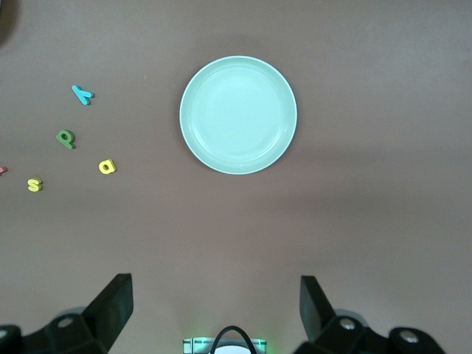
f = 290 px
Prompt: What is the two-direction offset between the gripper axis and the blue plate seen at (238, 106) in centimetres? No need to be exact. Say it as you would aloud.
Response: right two centimetres and up fourteen centimetres

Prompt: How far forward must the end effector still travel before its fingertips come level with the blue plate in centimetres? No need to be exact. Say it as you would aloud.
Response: thirty-five centimetres

